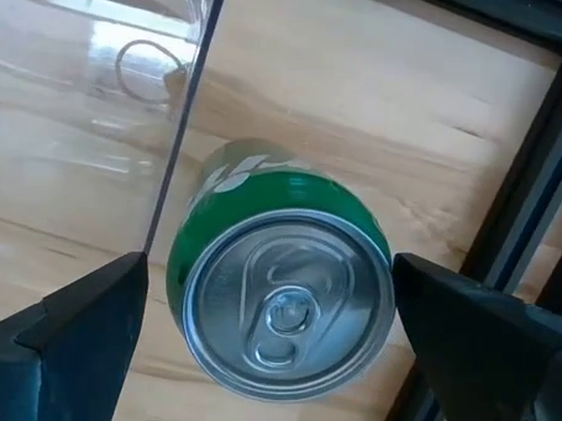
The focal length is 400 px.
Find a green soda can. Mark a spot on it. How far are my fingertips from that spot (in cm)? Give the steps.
Where the fingertips would meet: pixel (271, 271), depth ~ 10.9 cm
Green soda can: pixel (282, 285), depth ~ 10.4 cm
Forward = object depth - fingertip depth = 10.4 - 10.9 = -0.5 cm
Right of the fingertips ~ 0.2 cm
Down from the fingertips ~ 0.3 cm
Straight-line distance = sqrt(forward**2 + right**2 + down**2) = sqrt((-0.5)**2 + 0.2**2 + 0.3**2) = 0.6 cm
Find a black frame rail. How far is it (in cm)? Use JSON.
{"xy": [535, 189], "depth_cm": 20.8}
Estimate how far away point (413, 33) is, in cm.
19.9
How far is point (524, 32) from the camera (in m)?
0.194
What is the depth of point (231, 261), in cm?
10.3
